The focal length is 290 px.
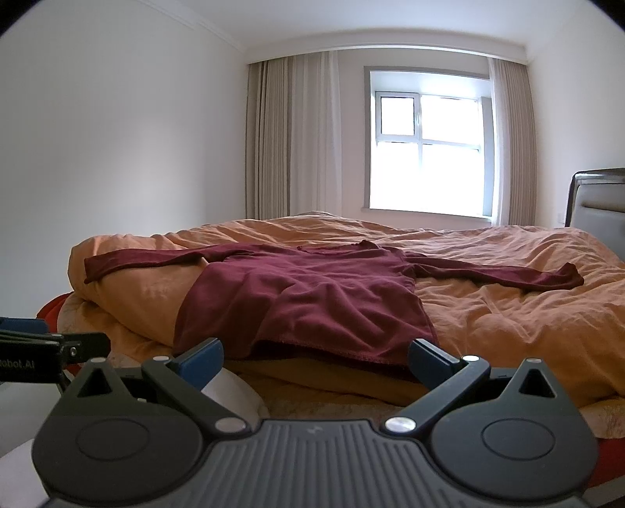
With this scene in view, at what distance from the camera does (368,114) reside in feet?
8.968

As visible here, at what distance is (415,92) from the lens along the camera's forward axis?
117.55 inches

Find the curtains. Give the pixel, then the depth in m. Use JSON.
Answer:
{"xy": [289, 137], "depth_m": 2.924}

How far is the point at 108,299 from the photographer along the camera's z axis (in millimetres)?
443

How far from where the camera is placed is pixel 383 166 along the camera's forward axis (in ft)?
10.943

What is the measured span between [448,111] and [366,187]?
1589mm

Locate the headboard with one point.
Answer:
(598,195)

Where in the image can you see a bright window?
(428, 149)

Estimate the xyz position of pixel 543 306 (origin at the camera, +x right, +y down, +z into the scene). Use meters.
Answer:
(0.348, 0.055, 0.339)

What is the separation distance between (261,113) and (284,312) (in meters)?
3.230

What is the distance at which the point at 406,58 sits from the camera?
95.49 inches

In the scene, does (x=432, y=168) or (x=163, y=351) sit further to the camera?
(x=432, y=168)

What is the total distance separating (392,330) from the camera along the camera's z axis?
0.995 ft

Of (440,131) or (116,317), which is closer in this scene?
(116,317)

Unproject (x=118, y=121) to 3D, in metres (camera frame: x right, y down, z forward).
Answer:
(-1.294, -0.983, 1.404)

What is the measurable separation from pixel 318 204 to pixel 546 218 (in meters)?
2.376

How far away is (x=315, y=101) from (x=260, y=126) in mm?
680

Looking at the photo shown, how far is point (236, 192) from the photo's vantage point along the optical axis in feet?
9.841

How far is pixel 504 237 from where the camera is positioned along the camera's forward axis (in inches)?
33.78

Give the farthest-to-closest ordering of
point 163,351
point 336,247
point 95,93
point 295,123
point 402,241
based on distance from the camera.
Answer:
point 295,123 → point 95,93 → point 402,241 → point 336,247 → point 163,351
